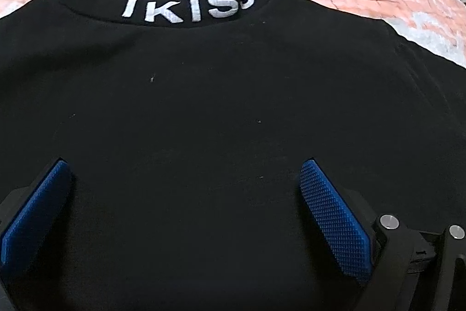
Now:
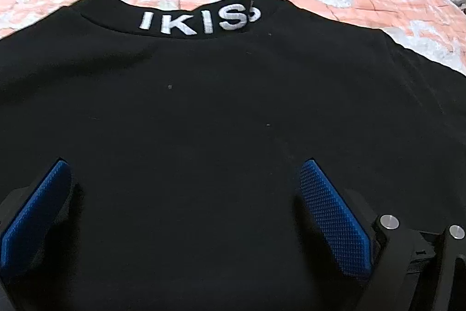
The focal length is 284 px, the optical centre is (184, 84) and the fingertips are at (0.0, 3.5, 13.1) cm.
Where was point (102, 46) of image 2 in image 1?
[80, 36]
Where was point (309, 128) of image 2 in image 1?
[305, 125]
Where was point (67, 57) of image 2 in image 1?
[42, 48]
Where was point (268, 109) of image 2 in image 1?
[260, 104]
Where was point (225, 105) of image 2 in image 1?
[212, 100]
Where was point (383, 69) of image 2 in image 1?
[384, 62]
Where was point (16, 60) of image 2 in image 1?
out of view
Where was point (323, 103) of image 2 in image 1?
[320, 98]
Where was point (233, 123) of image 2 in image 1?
[220, 121]
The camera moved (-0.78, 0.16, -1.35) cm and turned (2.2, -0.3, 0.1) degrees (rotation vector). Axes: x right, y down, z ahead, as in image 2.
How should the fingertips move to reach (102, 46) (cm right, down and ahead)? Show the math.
Match in image 1: (80, 36)
Lens distortion: too large to triangulate
Depth by eye: about 16.3 cm
Right of the camera: about -4.9 cm
Down from the camera: about -2.3 cm
From the fingertips = (right, down, depth) - fingertips = (-4.9, -2.3, 16.3) - (0.0, 3.5, 13.1) = (-4.9, -5.8, 3.2) cm
Between the fingers? no
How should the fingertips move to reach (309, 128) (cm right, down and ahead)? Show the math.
Match in image 1: (305, 125)
Lens distortion: too large to triangulate
Depth by eye: about 14.5 cm
Right of the camera: about 7.0 cm
Down from the camera: about 2.5 cm
From the fingertips = (right, down, depth) - fingertips = (7.0, 2.5, 14.5) - (0.0, 3.5, 13.1) = (7.0, -1.0, 1.4) cm
Between the fingers? no
